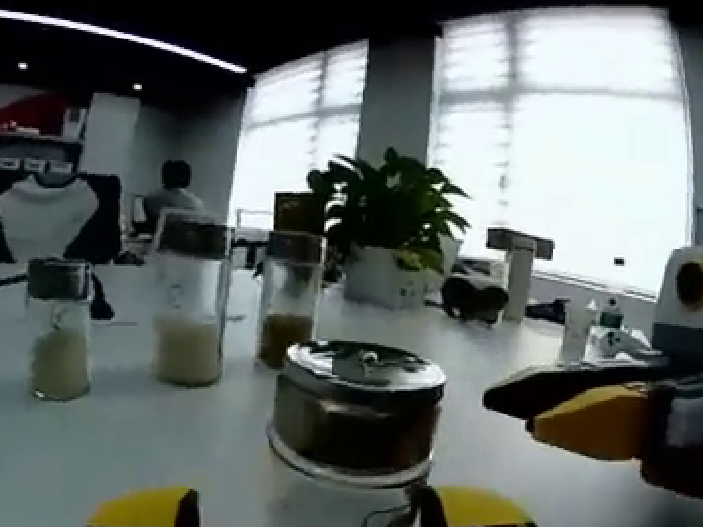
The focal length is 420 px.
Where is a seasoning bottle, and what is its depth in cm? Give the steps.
Location: (293, 253)
Edge pixels: (262, 298), (317, 302)
Apparent span = sqrt((317 - 262)^2 + (302 - 298)^2) = 55 px
True span: about 5.0 cm
Distance = focal length * true span / apparent span = 420 * 5.0 / 55 = 38.2 cm
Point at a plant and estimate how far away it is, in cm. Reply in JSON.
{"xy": [393, 204], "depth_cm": 93.0}
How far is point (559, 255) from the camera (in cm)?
206.4
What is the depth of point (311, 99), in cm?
346.5
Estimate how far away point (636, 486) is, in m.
0.199
